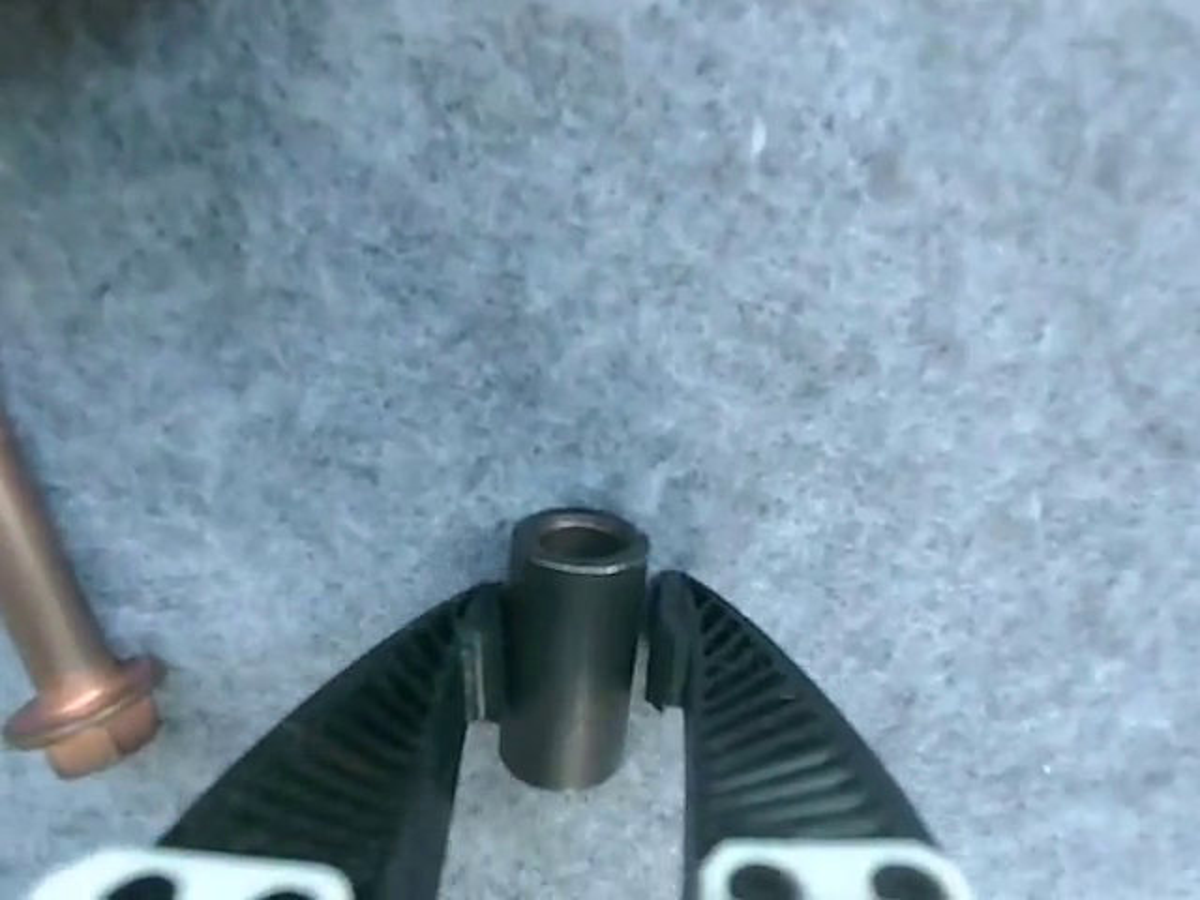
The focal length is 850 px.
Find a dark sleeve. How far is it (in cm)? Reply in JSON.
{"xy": [572, 662], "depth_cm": 10.7}
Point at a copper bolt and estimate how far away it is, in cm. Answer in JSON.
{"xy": [44, 593], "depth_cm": 11.1}
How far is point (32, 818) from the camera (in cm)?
13.3
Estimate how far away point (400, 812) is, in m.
0.082
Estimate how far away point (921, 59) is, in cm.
9.6
